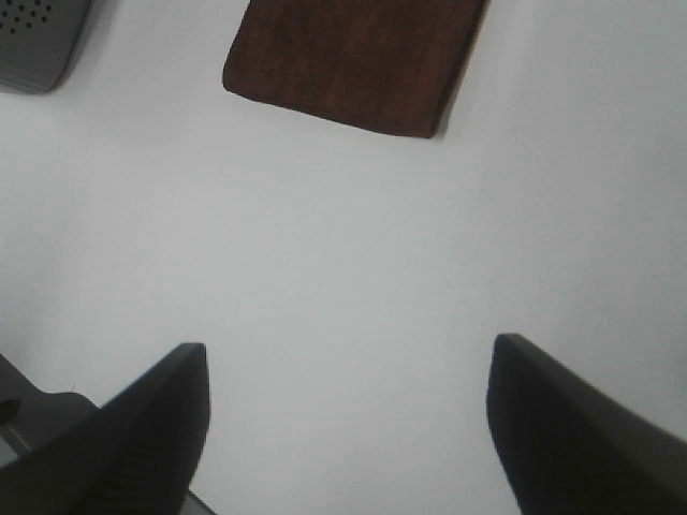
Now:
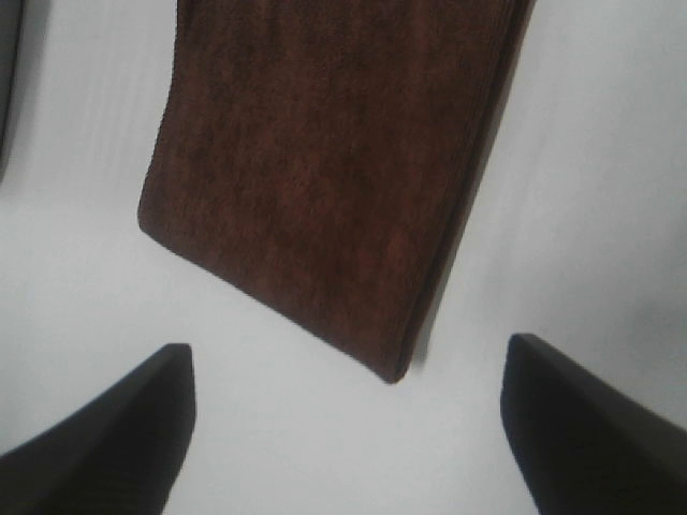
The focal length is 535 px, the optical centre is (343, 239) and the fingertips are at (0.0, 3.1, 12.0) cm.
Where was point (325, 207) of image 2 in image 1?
[380, 44]
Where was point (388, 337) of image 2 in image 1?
[426, 108]
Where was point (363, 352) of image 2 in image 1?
[407, 123]
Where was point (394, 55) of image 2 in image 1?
out of view
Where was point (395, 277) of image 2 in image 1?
[430, 76]
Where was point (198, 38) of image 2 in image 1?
out of view
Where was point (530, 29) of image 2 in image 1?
out of view
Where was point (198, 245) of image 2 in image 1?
[274, 87]
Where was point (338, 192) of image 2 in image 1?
[389, 32]
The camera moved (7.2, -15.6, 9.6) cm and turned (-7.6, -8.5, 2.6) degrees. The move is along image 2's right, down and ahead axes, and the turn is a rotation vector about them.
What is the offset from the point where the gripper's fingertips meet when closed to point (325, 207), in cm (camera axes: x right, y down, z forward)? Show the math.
Same point in image 1: (380, 44)
Lens distortion: small
Corrected for the turn = (380, 44) rotated by (7.6, 8.5, -2.6) degrees = (455, -50)
Parallax in y = -50 - 207 = -257 px
Pixels from centre = -50 - 239 = -289 px
Depth = (focal length * move down - pixels from centre * move ahead) / parallax = (535 * (-15.6) - (-289) * 9.6) / (-257) = (-8346 - (-2774.4)) / (-257) = -5571.6 / (-257) = 21.7 cm
Right of the camera = (x - centre x) * depth / focal length = (325 - 343) * 21.7 / 535 = -0.7 cm
Down from the camera = (y - centre y) * depth / focal length = (207 - 239) * 21.7 / 535 = -1.3 cm
Offset = (right, down, depth) - fingertips = (-0.7, -1.3, 21.7) - (0.0, 3.1, 12.0) = (-0.7, -4.4, 9.7) cm
Would closing now pinch that exact spot? no
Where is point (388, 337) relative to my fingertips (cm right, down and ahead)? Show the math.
Same point in image 1: (426, 108)
Lens distortion: small
Corrected for the turn = (426, 108) rotated by (7.6, 8.5, -2.6) degrees = (507, 18)
Parallax in y = 18 - 337 = -319 px
Pixels from centre = 18 - 239 = -221 px
Depth = (focal length * move down - pixels from centre * move ahead) / parallax = (535 * (-15.6) - (-221) * 9.6) / (-319) = (-8346 - (-2121.6)) / (-319) = -6224.4 / (-319) = 19.5 cm
Right of the camera = (x - centre x) * depth / focal length = (388 - 343) * 19.5 / 535 = 1.6 cm
Down from the camera = (y - centre y) * depth / focal length = (337 - 239) * 19.5 / 535 = 3.6 cm
Offset = (right, down, depth) - fingertips = (1.6, 3.6, 19.5) - (0.0, 3.1, 12.0) = (1.6, 0.5, 7.5) cm
Would closing now pinch that exact spot? no
